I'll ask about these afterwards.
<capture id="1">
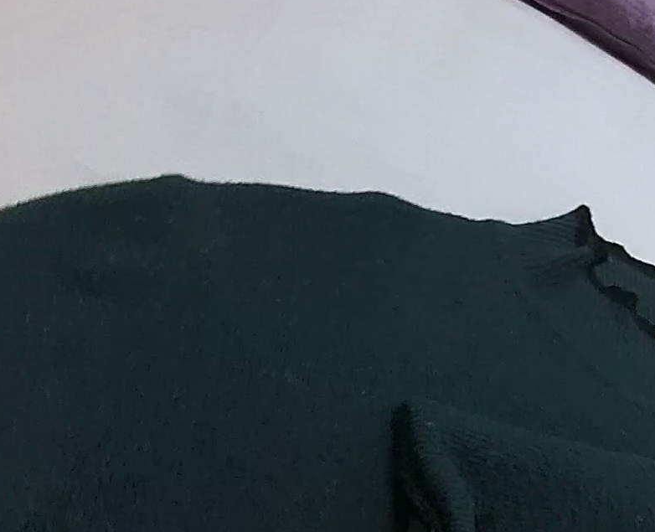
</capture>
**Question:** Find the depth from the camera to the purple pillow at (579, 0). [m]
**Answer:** ~0.55 m.

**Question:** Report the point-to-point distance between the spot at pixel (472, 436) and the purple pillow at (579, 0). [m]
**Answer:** ~0.65 m.

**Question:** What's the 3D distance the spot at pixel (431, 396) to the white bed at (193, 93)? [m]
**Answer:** ~0.16 m.

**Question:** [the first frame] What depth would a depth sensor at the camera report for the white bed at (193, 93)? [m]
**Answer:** ~0.21 m.

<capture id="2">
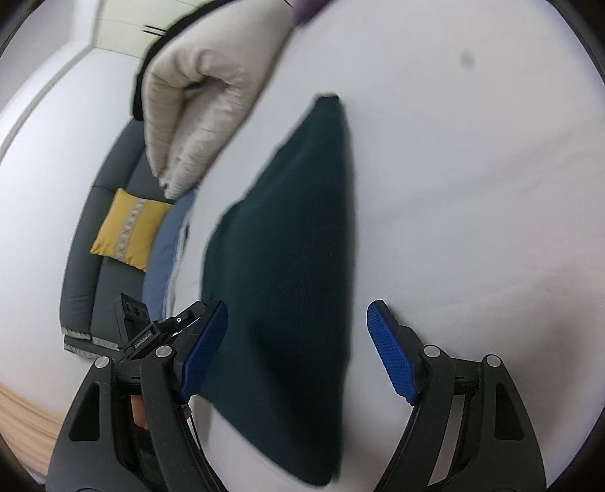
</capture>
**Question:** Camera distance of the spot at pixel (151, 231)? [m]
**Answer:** ~1.19 m.

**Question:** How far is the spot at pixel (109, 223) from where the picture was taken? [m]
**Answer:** ~1.07 m.

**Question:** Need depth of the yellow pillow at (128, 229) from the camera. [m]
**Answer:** ~1.13 m.

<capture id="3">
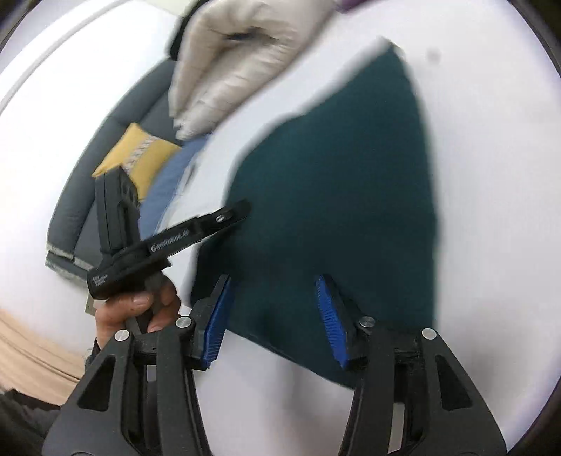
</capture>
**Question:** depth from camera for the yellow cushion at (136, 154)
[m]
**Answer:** ~1.06 m.

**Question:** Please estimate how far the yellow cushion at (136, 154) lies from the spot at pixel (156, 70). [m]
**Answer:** ~0.83 m.

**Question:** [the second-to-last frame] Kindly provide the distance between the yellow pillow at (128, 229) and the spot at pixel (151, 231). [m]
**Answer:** ~0.16 m.

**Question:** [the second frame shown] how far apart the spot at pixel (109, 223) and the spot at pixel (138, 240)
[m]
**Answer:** ~0.25 m.

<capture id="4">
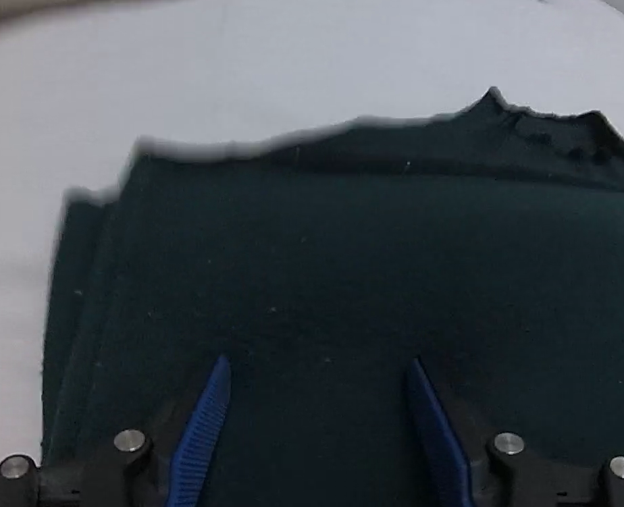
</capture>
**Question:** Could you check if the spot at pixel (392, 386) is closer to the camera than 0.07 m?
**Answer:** No.

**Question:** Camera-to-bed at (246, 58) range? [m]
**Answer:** ~0.26 m.

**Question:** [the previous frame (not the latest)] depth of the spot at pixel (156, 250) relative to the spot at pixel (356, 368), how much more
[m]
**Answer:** ~0.08 m.

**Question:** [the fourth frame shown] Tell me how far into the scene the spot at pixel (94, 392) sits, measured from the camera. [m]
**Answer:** ~0.10 m.

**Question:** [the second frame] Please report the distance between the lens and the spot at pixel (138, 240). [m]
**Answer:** ~1.15 m.

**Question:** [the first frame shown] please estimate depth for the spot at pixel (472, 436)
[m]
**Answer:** ~0.12 m.

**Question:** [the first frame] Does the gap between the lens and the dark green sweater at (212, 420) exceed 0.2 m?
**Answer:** No.

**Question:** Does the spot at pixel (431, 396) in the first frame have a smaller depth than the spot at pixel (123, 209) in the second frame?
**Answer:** Yes.

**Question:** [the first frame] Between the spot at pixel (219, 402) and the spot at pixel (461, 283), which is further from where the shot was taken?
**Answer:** The spot at pixel (461, 283).

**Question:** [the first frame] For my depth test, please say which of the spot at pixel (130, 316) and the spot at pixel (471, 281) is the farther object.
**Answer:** The spot at pixel (471, 281).

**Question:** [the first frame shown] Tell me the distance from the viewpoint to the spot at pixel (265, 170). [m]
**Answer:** ~0.19 m.

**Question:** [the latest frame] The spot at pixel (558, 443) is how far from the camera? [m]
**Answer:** ~0.10 m.

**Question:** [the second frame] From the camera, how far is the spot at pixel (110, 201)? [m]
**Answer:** ~1.19 m.

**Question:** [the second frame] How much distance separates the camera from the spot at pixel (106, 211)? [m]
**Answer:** ~1.18 m.

